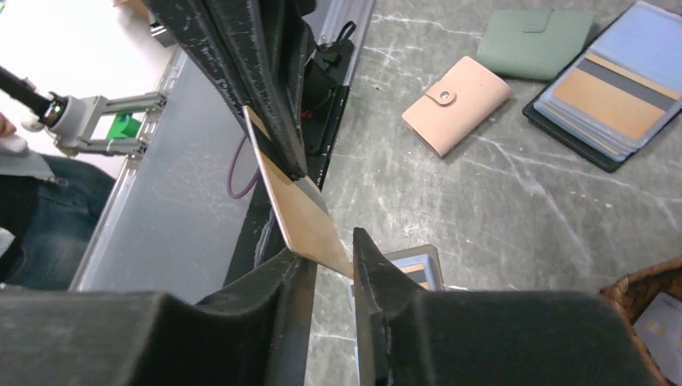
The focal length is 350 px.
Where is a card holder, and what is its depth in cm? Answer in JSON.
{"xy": [470, 92], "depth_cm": 39.4}
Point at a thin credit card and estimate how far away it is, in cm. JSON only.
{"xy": [628, 102], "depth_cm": 31.7}
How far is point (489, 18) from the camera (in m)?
0.447
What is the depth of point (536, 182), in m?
0.350
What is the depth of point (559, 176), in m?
0.341
